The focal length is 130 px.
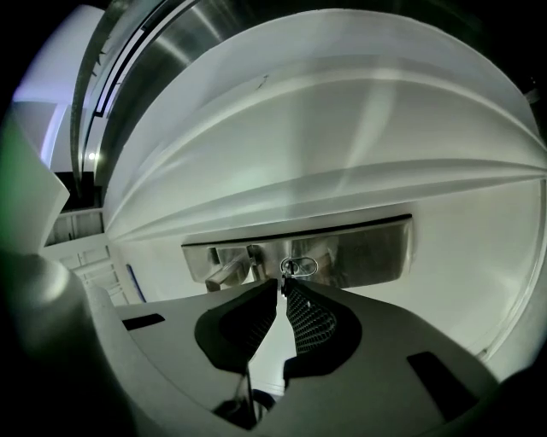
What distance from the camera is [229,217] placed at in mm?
124

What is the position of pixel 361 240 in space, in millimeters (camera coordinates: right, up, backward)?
(80, -21, -106)

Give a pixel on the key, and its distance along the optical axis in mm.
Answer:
(287,268), 137 mm

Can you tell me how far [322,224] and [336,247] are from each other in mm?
26

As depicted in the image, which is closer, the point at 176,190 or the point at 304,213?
the point at 304,213

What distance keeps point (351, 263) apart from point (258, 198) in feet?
0.358

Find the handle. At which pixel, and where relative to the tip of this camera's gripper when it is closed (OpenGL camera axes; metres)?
(224,272), offset (-0.052, -0.010, -0.028)

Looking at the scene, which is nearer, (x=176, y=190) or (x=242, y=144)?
(x=242, y=144)

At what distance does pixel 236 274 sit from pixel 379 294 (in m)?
0.176

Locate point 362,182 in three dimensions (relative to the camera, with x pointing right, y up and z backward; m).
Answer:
(0.064, 0.026, -0.083)

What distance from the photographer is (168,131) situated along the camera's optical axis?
0.356 feet

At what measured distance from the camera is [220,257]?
166 mm

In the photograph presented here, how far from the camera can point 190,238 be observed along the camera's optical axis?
19.2cm

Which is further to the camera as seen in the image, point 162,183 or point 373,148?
point 162,183

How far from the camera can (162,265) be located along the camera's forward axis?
0.821ft

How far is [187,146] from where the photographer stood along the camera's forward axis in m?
0.107

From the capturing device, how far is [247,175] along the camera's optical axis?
10.5 cm

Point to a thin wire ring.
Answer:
(306, 266)

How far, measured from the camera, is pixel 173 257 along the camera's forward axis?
22.3 cm

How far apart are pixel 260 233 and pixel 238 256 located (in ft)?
0.134

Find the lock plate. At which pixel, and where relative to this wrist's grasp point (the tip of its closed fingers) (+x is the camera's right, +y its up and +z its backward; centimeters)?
(360, 252), offset (8.8, 2.0, -0.2)
